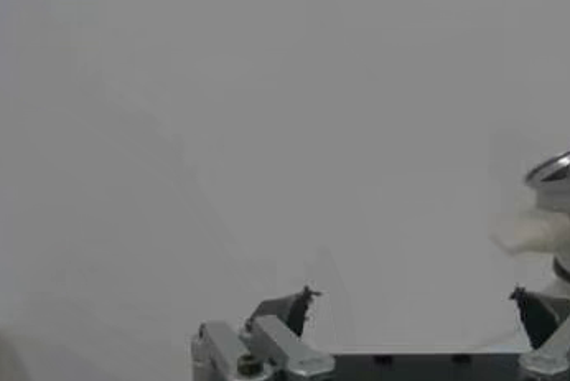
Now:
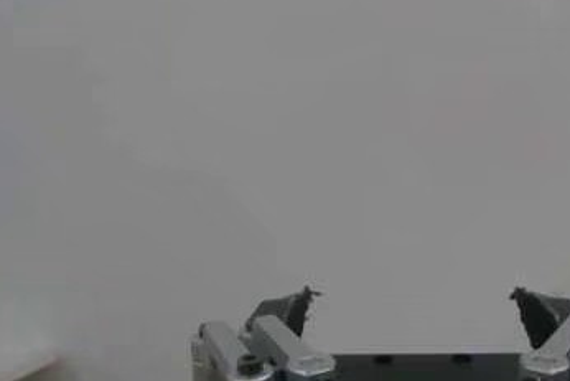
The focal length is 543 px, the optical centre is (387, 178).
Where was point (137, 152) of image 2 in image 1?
[76, 117]
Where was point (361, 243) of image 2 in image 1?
[310, 207]
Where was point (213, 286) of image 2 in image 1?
[159, 253]
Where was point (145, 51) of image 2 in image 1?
[83, 12]
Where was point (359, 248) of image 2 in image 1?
[308, 212]
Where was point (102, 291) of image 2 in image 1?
[42, 261]
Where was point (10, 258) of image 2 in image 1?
out of view
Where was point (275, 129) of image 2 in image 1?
[221, 93]
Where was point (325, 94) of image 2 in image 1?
[272, 58]
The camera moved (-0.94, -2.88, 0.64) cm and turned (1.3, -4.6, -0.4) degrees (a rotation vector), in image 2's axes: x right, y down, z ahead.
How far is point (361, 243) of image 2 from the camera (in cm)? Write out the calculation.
Same point in image 1: (310, 207)
Lens distortion: small
Without the rotation = (310, 207) rotated by (-1.3, 4.6, 0.4) degrees = (354, 219)
Parallax in y = 219 − 243 = -24 px
Pixels from centre = 219 − 178 = 41 px
Depth = (focal length × move down − pixels from centre × move ahead) / parallax = (543 × (-2.88) − 41 × 0.64) / (-24) = (-1563.84 − 26.24) / (-24) = -1590.08 / (-24) = 66.3 cm
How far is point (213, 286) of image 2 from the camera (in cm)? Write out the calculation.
Same point in image 1: (159, 253)
Lens distortion: small
Without the rotation = (159, 253) rotated by (-1.3, 4.6, 0.4) degrees = (208, 262)
Parallax in y = 262 − 286 = -24 px
Pixels from centre = 262 − 178 = 84 px
Depth = (focal length × move down − pixels from centre × move ahead) / parallax = (543 × (-2.88) − 84 × 0.64) / (-24) = (-1563.84 − 53.76) / (-24) = -1617.6 / (-24) = 67.4 cm
